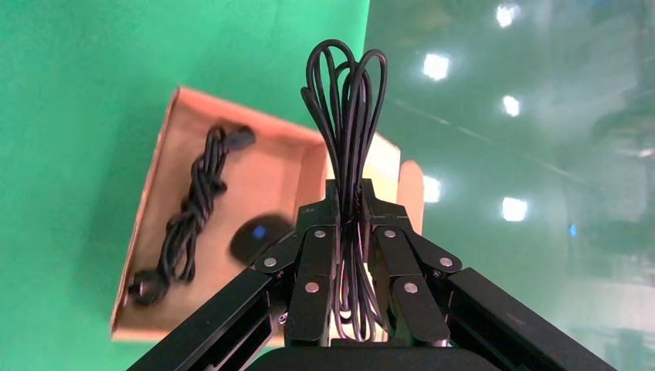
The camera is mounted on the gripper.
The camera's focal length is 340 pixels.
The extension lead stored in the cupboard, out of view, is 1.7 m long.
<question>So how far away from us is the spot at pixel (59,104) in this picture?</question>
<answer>32.0 centimeters</answer>
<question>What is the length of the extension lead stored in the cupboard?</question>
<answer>1.7 m</answer>
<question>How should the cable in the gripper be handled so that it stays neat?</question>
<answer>Keep a steady grip around the middle of the bundle and lower it gently so the loops don't snag or come apart.</answer>
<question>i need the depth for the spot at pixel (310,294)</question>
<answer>8.7 centimeters</answer>
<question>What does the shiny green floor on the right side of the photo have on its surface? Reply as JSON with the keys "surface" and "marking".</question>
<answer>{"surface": "shiny green floor", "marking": "bright white light reflections"}</answer>
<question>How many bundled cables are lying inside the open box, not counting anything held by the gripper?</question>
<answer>There is one bundled cable lying inside the box.</answer>
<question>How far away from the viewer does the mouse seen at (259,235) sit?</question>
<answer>40.5 centimeters</answer>
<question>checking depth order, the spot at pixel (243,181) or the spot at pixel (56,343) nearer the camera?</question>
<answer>The spot at pixel (56,343)</answer>
